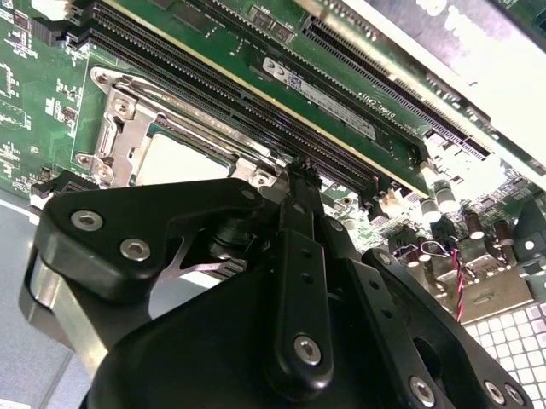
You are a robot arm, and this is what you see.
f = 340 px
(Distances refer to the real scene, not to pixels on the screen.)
distance the spot at pixel 147,308 to the spot at pixel 273,198 ... 2.7 inches
camera-to-spot at pixel 337,394 distance ... 2.5 inches
shallower of the spot at pixel 493,354 and the spot at pixel 412,140 ... The spot at pixel 412,140
